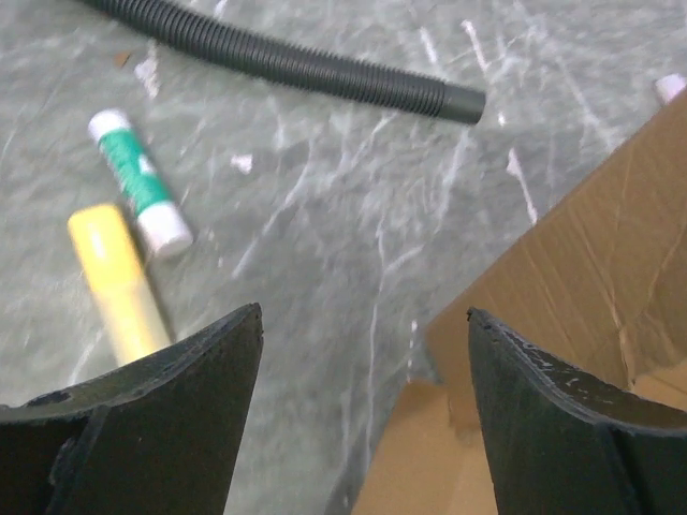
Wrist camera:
Find the true width of the green glue stick. A rough figure will do. Answer: 2 cm
between the green glue stick and the dark ribbed hose which is further from camera Answer: the dark ribbed hose
